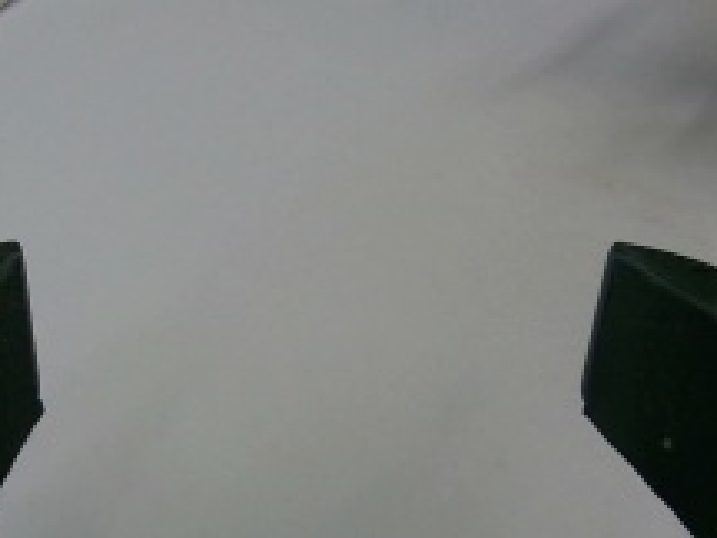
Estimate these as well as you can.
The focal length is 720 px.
Find the distance between the spot at pixel x=416, y=280 and the camera. [mm] Answer in a sentence.
It's roughly 253 mm from the lens.
The spot at pixel x=502, y=453 closer than the spot at pixel x=519, y=154? Write 1 for yes and 0 for no.
1
The spot at pixel x=44, y=104 vs the spot at pixel x=250, y=21, which is nearer the lens? Answer in a sentence.
The spot at pixel x=44, y=104 is nearer.
what is distance of the spot at pixel x=416, y=390 to the camera
[mm] Tell me briefly.
Roughly 216 mm.
the depth at the spot at pixel x=11, y=340, in mm? Answer in a sentence.
It's about 91 mm away.
